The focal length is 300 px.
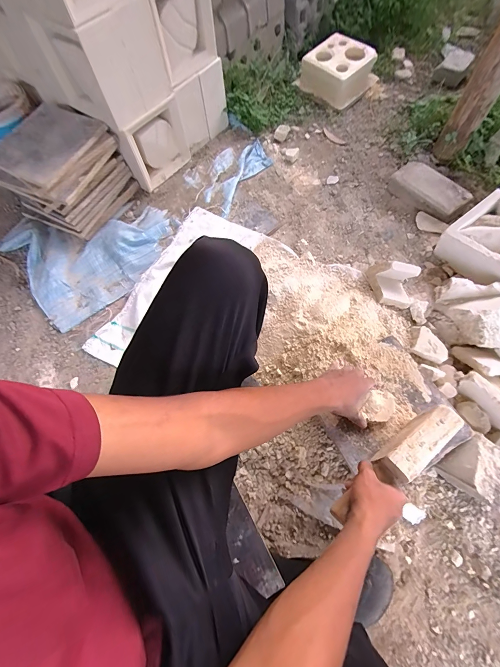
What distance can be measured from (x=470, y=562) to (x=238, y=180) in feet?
3.730

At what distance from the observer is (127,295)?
32.99 inches

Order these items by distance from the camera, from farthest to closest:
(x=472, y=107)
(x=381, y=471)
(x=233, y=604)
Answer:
(x=472, y=107) → (x=381, y=471) → (x=233, y=604)

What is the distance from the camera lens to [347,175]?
997 millimetres

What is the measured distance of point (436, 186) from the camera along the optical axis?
0.865 meters

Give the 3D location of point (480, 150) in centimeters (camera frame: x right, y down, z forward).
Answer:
(70.7, -56.0, 91.5)

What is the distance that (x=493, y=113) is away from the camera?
2.956 ft

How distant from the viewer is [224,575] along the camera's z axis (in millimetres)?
319

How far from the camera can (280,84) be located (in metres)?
1.216

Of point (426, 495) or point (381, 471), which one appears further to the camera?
point (426, 495)

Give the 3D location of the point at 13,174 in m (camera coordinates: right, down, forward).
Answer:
(-0.606, -0.407, 0.765)

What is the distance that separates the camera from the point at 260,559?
0.479 meters

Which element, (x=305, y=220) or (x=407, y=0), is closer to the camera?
(x=305, y=220)

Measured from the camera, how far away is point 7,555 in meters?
0.200

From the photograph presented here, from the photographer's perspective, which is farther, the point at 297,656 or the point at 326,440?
the point at 326,440

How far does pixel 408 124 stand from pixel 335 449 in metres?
1.140

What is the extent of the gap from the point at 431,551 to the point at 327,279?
0.604 m

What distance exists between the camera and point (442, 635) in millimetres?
511

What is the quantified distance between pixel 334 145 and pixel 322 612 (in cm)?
125.7

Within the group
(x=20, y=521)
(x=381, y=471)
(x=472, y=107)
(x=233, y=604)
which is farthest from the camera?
(x=472, y=107)

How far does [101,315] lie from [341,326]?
0.634 metres

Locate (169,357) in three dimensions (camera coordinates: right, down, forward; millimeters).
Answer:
(-89, 26, 330)

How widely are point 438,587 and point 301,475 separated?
0.298 meters
